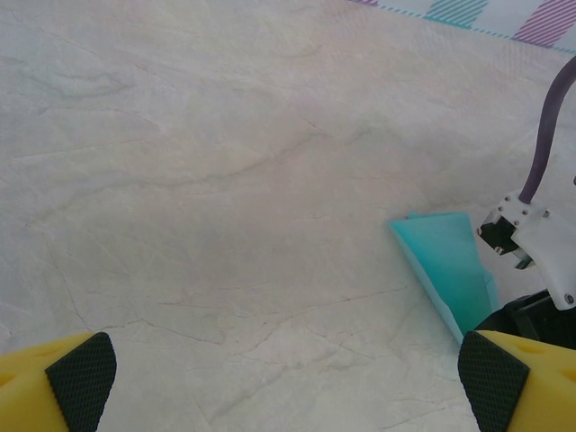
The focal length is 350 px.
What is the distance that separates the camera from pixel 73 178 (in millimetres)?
295

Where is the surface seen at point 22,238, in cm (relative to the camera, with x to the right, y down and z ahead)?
(-19.7, 1.6, 26.4)

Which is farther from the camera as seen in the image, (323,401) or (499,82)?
(499,82)

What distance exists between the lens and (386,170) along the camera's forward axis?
1.262 feet

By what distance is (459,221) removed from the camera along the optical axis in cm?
35.3

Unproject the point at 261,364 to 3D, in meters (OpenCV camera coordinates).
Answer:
(-0.016, 0.111, 0.264)

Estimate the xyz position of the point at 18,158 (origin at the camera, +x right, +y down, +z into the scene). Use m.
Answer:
(-0.220, -0.049, 0.291)

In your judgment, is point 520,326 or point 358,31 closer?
point 520,326

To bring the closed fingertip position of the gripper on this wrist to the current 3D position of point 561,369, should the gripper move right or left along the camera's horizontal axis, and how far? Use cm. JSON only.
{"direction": "right", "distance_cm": 5.4}

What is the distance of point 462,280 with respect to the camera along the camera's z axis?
0.33m

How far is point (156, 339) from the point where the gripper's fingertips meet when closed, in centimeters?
19.4

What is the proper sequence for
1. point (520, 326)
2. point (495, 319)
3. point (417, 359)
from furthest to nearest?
point (417, 359)
point (495, 319)
point (520, 326)

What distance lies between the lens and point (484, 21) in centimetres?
58.2

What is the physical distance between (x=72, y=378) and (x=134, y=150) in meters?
0.28

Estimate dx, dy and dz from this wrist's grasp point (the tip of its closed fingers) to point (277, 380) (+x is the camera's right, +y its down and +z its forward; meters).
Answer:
(-0.005, 0.086, 0.169)

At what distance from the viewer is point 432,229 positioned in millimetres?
346

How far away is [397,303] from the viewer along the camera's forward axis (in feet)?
1.03

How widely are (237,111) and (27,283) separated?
0.24 meters

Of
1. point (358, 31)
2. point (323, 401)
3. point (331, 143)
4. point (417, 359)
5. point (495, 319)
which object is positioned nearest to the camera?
point (495, 319)

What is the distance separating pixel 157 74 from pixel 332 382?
34.0 centimetres

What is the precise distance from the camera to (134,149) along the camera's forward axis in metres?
0.32

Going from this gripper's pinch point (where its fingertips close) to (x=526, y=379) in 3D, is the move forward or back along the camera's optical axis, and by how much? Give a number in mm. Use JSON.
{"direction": "back", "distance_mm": 24}

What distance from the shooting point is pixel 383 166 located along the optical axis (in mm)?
386

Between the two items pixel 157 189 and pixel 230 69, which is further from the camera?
pixel 230 69

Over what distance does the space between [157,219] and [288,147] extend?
5.92 inches

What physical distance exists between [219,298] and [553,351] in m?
0.23

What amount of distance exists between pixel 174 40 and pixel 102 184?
20.1 cm
